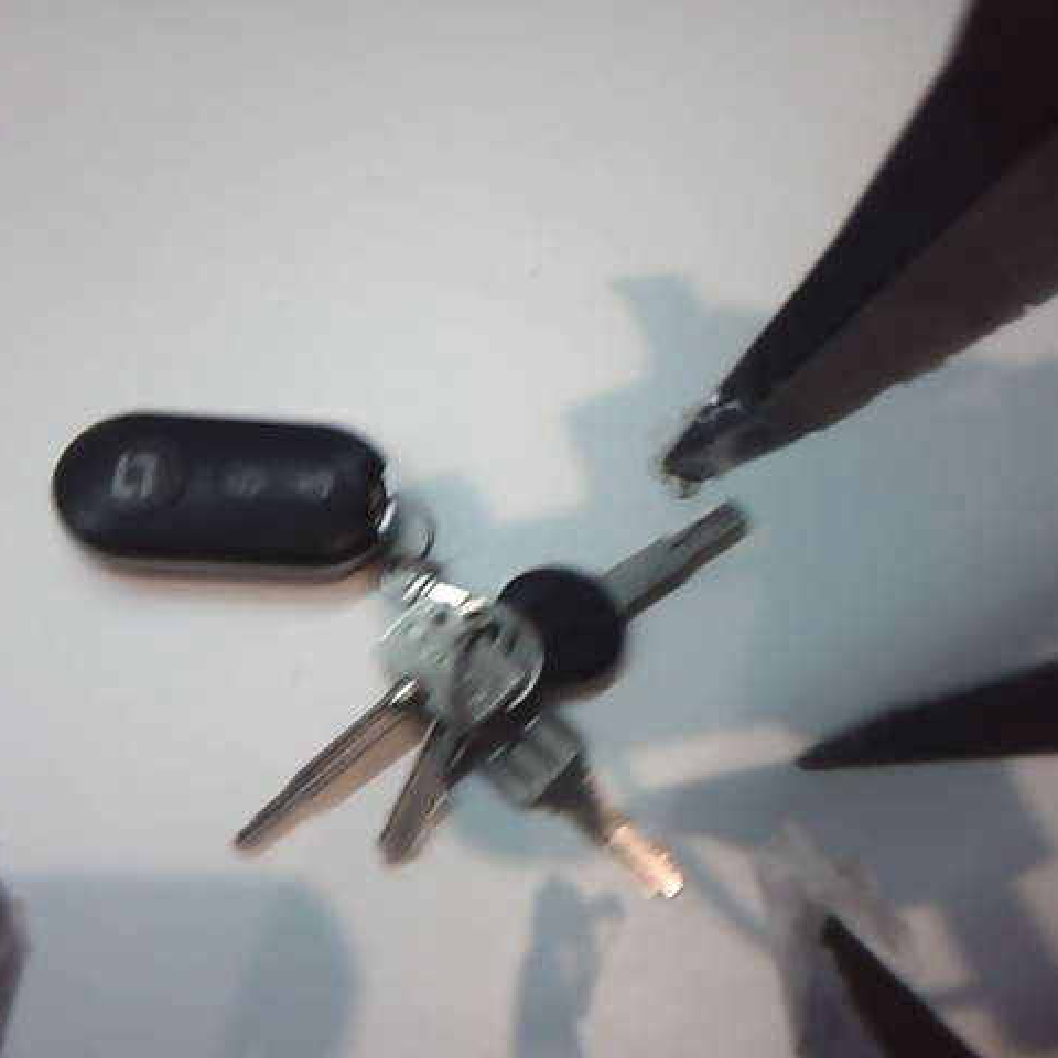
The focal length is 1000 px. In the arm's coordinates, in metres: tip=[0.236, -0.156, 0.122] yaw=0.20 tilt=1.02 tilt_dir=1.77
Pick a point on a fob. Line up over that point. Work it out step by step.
Fob: pixel (155, 490)
Spot straight below the gripper: (423, 1012)
Gap right in the picture ≈ -0.059 m
Gap up in the picture ≈ 0.092 m
Picture right, in the arm's axes = (cos(yaw), sin(yaw)) = (cos(0.20), sin(0.20)) = (0.980, 0.199)
Picture up, in the arm's axes = (-sin(yaw), cos(yaw)) = (-0.199, 0.980)
Move = gap right * picture right + gap up * picture up = -0.059 * (0.980, 0.199) + 0.092 * (-0.199, 0.980) = (-0.076, 0.078) m
Goal = tip + move = (0.236, -0.156) + (-0.076, 0.078) = (0.160, -0.078) m
Distance to move = sqrt((-0.076)^2 + 0.078^2) = 0.109 m
Lined up before the move (within 0.02 m)? 0.109 >= 0.02, so no
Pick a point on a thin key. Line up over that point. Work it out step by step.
Thin key: pixel (400, 704)
Spot straight below the gripper: (423, 1012)
Gap right in the picture ≈ -0.008 m
Gap up in the picture ≈ 0.055 m
Picture right, in the arm's axes = (cos(yaw), sin(yaw)) = (cos(0.20), sin(0.20)) = (0.980, 0.199)
Picture up, in the arm's axes = (-sin(yaw), cos(yaw)) = (-0.199, 0.980)
Move = gap right * picture right + gap up * picture up = -0.008 * (0.980, 0.199) + 0.055 * (-0.199, 0.980) = (-0.019, 0.052) m
Goal = tip + move = (0.236, -0.156) + (-0.019, 0.052) = (0.217, -0.104) m
Distance to move = sqrt((-0.019)^2 + 0.052^2) = 0.055 m
Lined up before the move (within 0.02 m)? 0.055 >= 0.02, so no
